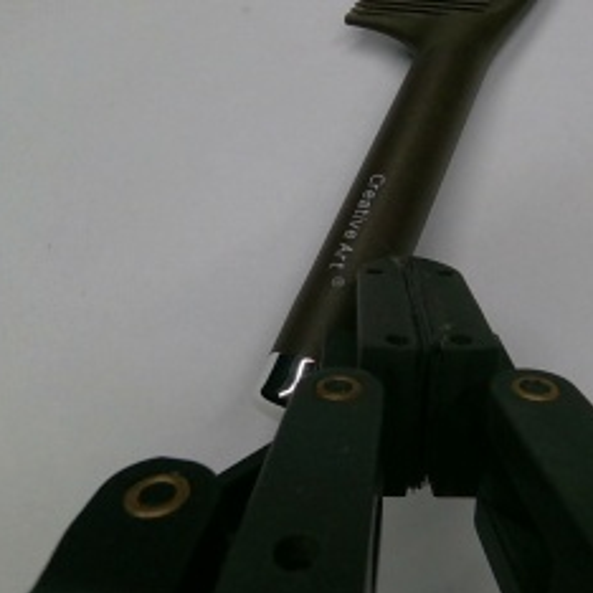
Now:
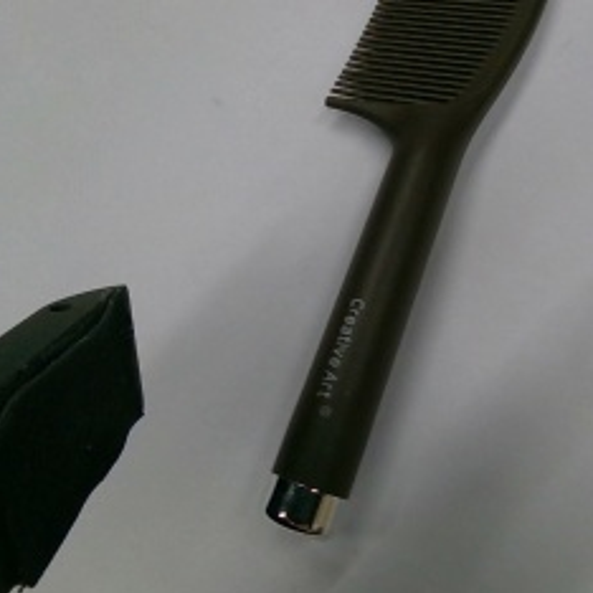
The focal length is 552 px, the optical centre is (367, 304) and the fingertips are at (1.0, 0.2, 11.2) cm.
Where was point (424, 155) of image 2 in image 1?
[450, 54]
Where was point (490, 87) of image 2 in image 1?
[516, 4]
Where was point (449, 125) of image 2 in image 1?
[475, 30]
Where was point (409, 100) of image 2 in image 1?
[431, 9]
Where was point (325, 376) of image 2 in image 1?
[339, 248]
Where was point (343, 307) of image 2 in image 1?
[361, 185]
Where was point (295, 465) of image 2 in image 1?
[299, 338]
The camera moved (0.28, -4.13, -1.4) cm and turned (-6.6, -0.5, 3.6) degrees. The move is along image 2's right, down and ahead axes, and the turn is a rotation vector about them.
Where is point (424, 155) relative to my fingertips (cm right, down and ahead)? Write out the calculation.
In image 1: (450, 54)
Lens distortion: small
Corrected for the turn = (450, 54) rotated by (6.6, 0.5, -3.6) degrees = (441, -33)
Disparity in y = -33 - 155 = -188 px
Pixels from centre = -33 - 304 = -337 px
Depth = (focal length × move down - pixels from centre × move ahead) / disparity = (552 × (-4.13) - (-337) × (-1.4)) / (-188) = (-2279.76 - 471.8) / (-188) = -2751.56 / (-188) = 14.6 cm
Right of the camera = (x - centre x) × depth / focal length = (424 - 367) × 14.6 / 552 = 1.5 cm
Down from the camera = (y - centre y) × depth / focal length = (155 - 304) × 14.6 / 552 = -3.9 cm
Offset = (right, down, depth) - fingertips = (1.5, -3.9, 14.6) - (1.0, 0.2, 11.2) = (0.5, -4.1, 3.4) cm
Between the fingers? no
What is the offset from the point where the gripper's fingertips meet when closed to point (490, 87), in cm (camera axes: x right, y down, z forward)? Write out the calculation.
In image 1: (516, 4)
Lens distortion: small
Corrected for the turn = (516, 4) rotated by (6.6, 0.5, -3.6) degrees = (510, -95)
Disparity in y = -95 - 87 = -182 px
Pixels from centre = -95 - 304 = -399 px
Depth = (focal length × move down - pixels from centre × move ahead) / disparity = (552 × (-4.13) - (-399) × (-1.4)) / (-182) = (-2279.76 - 558.6) / (-182) = -2838.36 / (-182) = 15.6 cm
Right of the camera = (x - centre x) × depth / focal length = (490 - 367) × 15.6 / 552 = 3.5 cm
Down from the camera = (y - centre y) × depth / focal length = (87 - 304) × 15.6 / 552 = -6.1 cm
Offset = (right, down, depth) - fingertips = (3.5, -6.1, 15.6) - (1.0, 0.2, 11.2) = (2.5, -6.3, 4.4) cm
Between the fingers? no
